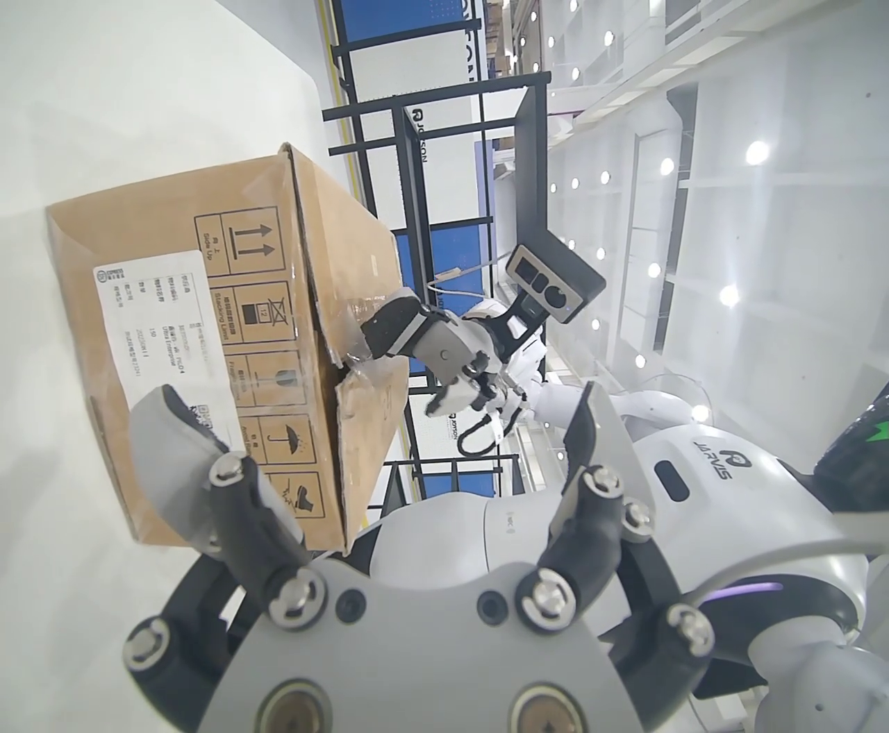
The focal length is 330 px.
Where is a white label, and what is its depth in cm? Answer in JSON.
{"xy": [158, 316], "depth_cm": 18.4}
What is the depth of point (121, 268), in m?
0.179
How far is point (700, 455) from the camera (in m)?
0.409
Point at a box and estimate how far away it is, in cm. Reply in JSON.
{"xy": [233, 286], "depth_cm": 17.8}
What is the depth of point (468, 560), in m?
0.475
